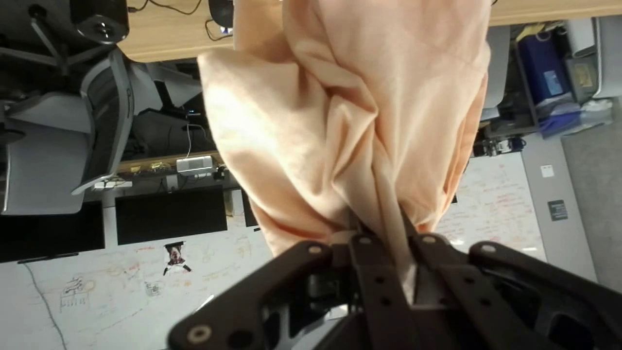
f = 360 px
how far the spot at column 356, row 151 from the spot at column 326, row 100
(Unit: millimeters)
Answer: 22 millimeters
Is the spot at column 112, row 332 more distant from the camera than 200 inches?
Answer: no
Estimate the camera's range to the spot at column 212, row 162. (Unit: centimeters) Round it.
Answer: 267 centimeters
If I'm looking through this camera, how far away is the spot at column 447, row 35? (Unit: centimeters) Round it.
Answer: 14 centimeters
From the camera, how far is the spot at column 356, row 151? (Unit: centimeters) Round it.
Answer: 13 centimeters
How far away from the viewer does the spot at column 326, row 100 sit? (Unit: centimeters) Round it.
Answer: 13 centimeters
